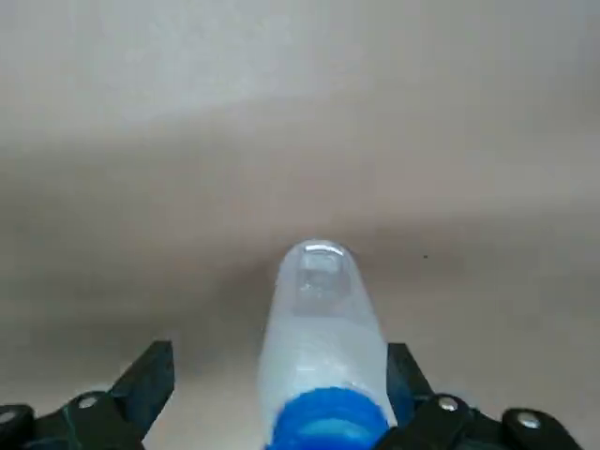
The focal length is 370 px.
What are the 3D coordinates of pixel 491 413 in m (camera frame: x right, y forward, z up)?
(0.235, 0.445, -0.227)

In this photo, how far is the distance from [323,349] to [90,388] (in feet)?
1.405

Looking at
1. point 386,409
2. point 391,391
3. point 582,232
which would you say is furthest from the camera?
point 582,232

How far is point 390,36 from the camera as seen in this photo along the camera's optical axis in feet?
1.138

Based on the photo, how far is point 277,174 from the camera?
0.394 metres

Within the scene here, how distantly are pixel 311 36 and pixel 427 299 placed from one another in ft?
1.007

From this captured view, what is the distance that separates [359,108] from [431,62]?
8.0 centimetres

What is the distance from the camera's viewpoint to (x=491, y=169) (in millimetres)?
370

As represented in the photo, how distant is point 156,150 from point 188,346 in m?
0.248

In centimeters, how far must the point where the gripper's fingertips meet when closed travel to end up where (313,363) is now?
8.2

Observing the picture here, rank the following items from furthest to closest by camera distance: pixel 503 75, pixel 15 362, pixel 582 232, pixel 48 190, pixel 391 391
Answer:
pixel 15 362 → pixel 48 190 → pixel 582 232 → pixel 503 75 → pixel 391 391

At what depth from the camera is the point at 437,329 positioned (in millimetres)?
423

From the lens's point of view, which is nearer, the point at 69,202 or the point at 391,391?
the point at 391,391

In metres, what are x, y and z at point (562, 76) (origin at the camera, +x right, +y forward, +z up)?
(0.247, 0.341, 0.146)

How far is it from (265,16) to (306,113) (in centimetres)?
9.9

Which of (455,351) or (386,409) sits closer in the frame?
(386,409)

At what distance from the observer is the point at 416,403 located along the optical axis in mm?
105

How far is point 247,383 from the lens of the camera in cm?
47.4

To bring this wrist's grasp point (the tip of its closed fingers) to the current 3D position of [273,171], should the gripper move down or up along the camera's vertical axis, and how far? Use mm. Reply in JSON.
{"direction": "up", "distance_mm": 114}

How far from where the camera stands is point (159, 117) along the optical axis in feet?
1.271

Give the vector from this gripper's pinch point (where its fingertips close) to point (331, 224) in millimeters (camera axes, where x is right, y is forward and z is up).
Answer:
(41, 246, 57)

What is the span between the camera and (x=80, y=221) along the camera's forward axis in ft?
1.398

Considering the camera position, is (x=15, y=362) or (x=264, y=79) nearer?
(x=264, y=79)

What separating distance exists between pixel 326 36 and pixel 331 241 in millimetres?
209

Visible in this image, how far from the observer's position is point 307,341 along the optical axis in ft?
0.813

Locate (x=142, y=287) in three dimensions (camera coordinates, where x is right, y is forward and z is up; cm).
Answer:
(-19.5, 44.6, -7.0)

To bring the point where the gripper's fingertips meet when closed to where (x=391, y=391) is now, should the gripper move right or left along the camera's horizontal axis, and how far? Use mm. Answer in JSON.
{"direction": "right", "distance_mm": 40}
